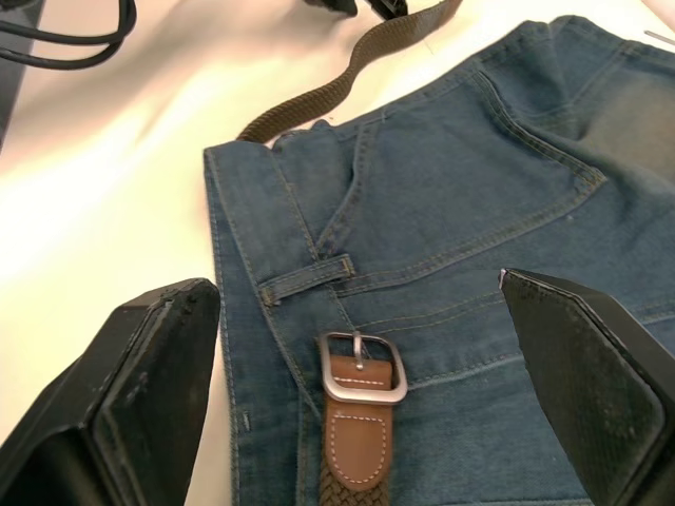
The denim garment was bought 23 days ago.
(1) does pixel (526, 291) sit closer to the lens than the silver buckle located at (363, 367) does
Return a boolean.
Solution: True
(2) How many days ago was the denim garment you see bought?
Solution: It was bought 23 days ago.
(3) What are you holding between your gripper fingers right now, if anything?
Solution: Nothing, the gripper looks open
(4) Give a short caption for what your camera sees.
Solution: Denim garment with a braided belt
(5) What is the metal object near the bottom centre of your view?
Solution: A belt buckle
